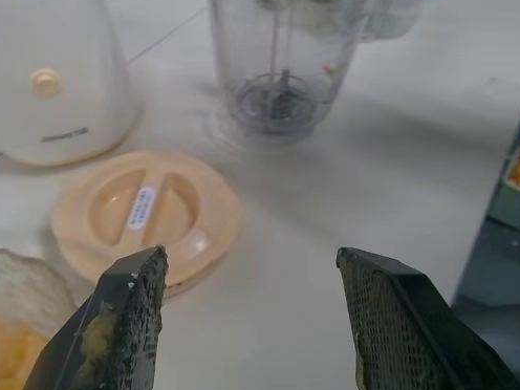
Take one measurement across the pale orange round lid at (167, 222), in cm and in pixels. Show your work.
Physical size ~ 13.4 cm
Endpoints: (57, 202), (237, 236)
Size in pixels = sqrt((237 - 57)**2 + (236 - 202)**2) = 183 px
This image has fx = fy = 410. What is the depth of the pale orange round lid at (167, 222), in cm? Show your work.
Depth = focal length * physical size / size in pixels = 410 * 13.4 / 183 = 30.0 cm
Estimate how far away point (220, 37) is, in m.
0.314
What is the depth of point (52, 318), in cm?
24.0
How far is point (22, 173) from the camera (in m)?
0.351
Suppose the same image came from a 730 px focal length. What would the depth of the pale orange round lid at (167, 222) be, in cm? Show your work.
Depth = focal length * physical size / size in pixels = 730 * 13.4 / 183 = 53.5 cm
